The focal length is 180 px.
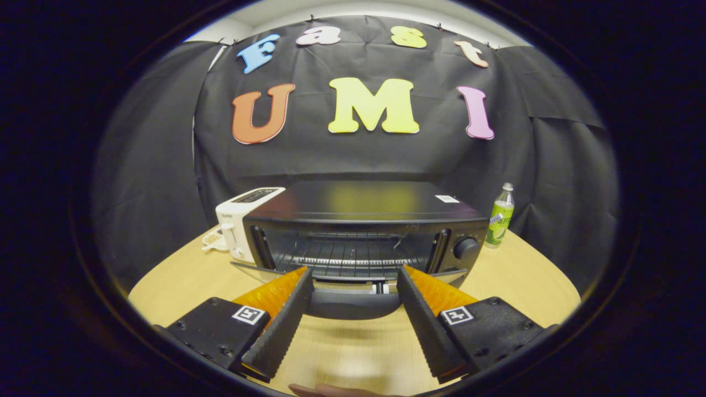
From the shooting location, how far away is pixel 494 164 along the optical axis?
23.92 inches

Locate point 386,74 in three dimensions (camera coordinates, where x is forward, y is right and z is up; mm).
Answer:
(554, 122, 628)

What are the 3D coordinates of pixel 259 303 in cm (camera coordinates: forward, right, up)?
(8.0, -5.8, -6.6)

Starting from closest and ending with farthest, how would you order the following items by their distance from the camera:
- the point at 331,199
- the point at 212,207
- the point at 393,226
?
the point at 393,226
the point at 331,199
the point at 212,207

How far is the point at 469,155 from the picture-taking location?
0.597 metres

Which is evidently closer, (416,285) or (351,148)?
(416,285)

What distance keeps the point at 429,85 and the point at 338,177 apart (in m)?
0.606

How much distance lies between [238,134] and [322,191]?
0.600m

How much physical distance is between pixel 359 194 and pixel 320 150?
397mm

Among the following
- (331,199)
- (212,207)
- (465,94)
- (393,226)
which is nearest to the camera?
(393,226)

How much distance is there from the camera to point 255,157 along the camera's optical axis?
598mm

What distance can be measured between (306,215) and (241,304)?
0.136m

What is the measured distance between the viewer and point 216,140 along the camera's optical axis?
1.869 ft

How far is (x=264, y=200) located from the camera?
0.347 m

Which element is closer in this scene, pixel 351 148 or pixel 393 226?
pixel 393 226

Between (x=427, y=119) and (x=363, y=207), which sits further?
(x=427, y=119)

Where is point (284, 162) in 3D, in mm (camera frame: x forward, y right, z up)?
(603, -265, 180)

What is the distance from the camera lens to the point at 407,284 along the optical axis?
11.7 cm

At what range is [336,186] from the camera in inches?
13.35

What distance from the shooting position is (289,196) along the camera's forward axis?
27.4 cm

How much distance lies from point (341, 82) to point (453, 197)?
0.662 metres

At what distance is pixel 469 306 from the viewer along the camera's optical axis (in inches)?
2.58

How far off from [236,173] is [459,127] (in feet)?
3.033
